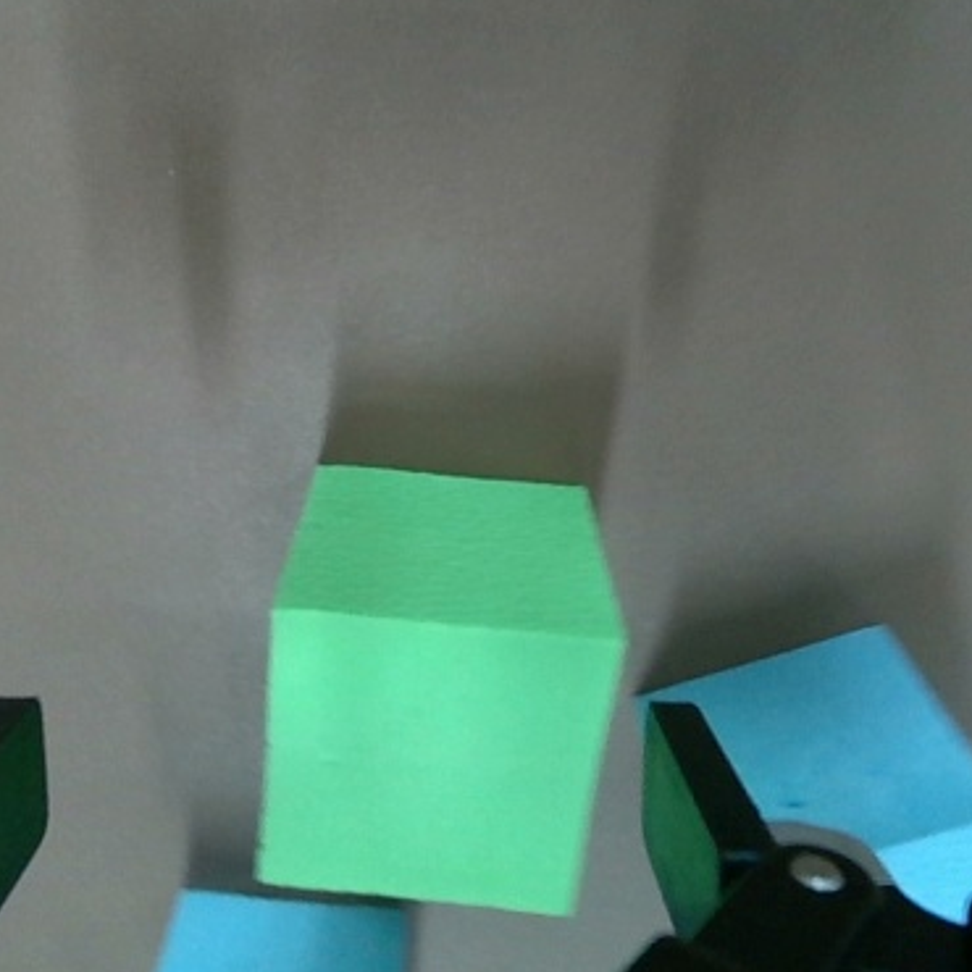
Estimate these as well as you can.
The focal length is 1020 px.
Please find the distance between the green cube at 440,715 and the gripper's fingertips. roughly 0.020 m
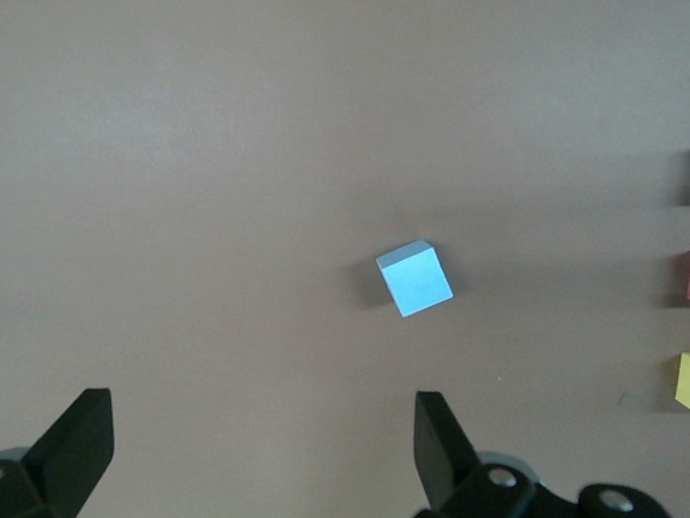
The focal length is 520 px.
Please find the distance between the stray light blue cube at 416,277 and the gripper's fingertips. roughly 0.417 m
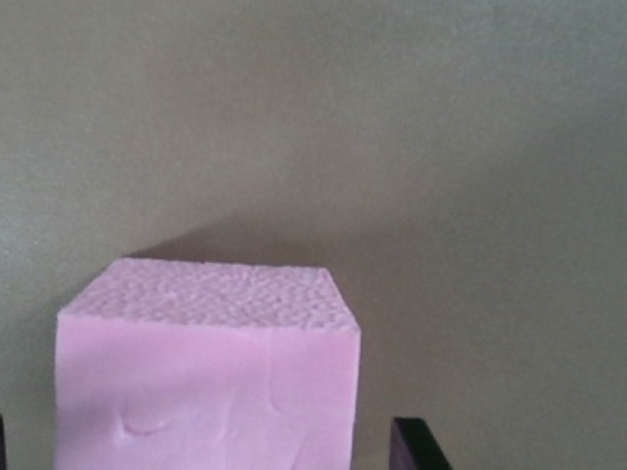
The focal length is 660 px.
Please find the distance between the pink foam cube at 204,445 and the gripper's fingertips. roughly 0.038 m
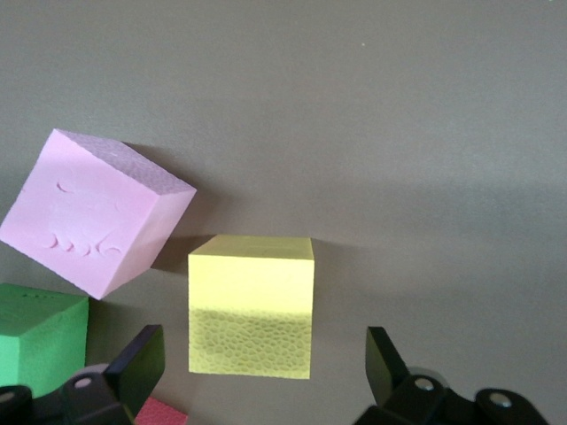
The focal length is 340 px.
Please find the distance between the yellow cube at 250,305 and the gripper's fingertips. roughly 0.020 m
